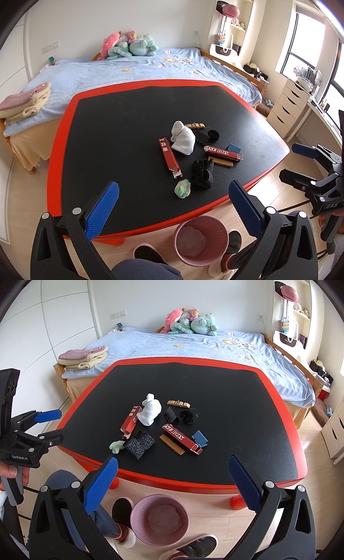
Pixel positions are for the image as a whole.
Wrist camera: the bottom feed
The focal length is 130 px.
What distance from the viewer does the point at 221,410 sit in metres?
0.319

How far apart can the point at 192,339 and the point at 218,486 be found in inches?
46.34

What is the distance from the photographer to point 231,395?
357mm

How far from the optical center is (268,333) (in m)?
1.006

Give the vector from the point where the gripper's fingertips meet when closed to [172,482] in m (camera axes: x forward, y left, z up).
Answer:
(0.081, 0.000, -0.071)

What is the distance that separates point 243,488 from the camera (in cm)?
7.5

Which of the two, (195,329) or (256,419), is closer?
(256,419)

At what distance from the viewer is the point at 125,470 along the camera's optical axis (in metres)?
0.228

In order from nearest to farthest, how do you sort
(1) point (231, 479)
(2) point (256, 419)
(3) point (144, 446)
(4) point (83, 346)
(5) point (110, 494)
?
1. (1) point (231, 479)
2. (3) point (144, 446)
3. (2) point (256, 419)
4. (5) point (110, 494)
5. (4) point (83, 346)

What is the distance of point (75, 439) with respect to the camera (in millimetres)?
281

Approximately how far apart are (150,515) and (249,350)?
52.62 inches

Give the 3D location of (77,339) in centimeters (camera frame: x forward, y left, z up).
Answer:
(115.7, 123.3, 104.6)

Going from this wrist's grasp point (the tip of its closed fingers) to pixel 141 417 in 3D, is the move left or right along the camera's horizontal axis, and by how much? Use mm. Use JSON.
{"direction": "left", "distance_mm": 69}

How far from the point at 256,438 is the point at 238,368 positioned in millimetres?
348

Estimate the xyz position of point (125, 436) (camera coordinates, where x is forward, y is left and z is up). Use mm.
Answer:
(275, 101, -37)

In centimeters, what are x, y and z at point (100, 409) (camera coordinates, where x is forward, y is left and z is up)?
(35.1, 21.2, 3.0)

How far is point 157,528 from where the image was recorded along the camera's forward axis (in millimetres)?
456

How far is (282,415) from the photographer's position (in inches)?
11.40

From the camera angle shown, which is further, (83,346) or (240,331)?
(83,346)

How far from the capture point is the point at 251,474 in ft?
0.240

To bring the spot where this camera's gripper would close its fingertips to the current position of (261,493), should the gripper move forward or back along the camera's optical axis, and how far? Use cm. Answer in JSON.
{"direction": "back", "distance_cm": 7.3}

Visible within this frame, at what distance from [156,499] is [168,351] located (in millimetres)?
839

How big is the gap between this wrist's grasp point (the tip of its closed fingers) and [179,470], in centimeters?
11.1

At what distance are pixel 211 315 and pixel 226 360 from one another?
0.904 meters

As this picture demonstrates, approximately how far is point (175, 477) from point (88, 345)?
1.288 m

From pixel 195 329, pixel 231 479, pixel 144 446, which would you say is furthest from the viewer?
pixel 195 329

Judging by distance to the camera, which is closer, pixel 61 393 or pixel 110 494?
pixel 110 494
